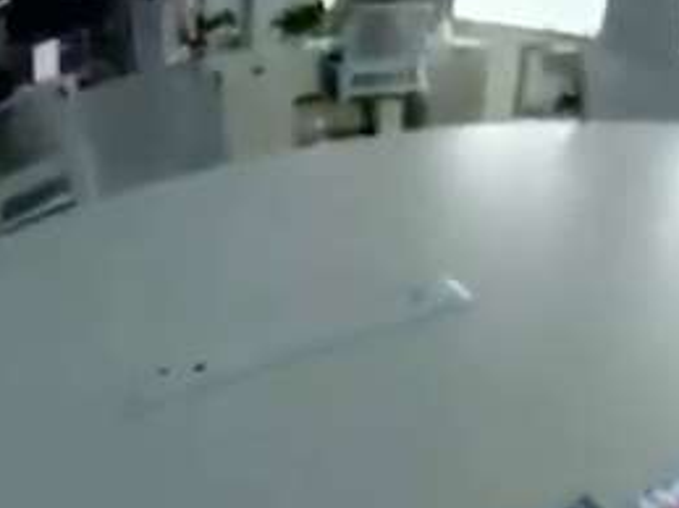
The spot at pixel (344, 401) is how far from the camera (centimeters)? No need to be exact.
37 centimetres.

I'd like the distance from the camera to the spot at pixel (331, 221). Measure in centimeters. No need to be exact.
66 centimetres.

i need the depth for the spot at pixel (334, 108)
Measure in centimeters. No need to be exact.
319 centimetres.

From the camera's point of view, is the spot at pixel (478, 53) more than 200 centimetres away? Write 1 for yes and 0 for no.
1

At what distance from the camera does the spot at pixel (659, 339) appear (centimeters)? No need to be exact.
39 centimetres.

